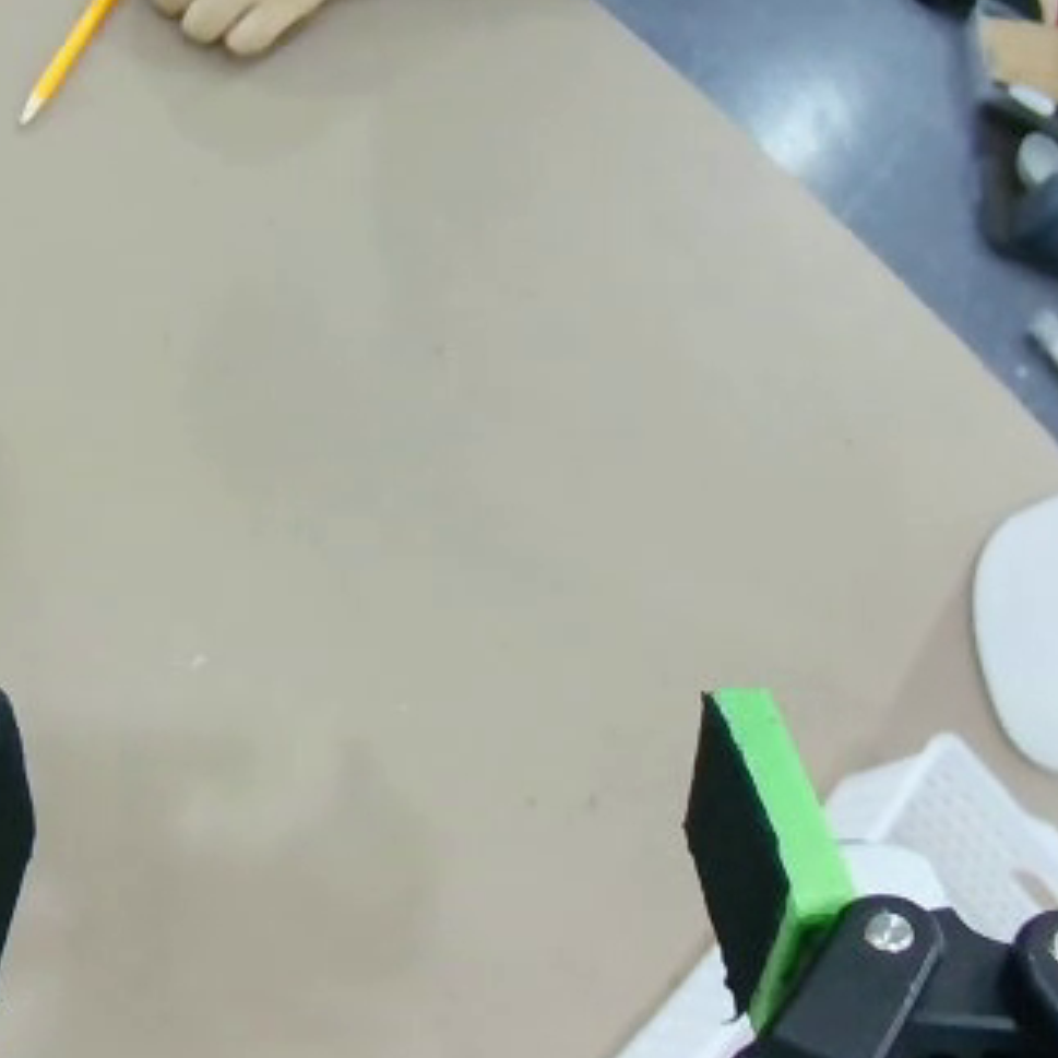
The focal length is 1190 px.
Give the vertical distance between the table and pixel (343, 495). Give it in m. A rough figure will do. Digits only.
0.00
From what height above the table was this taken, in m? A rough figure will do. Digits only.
0.44
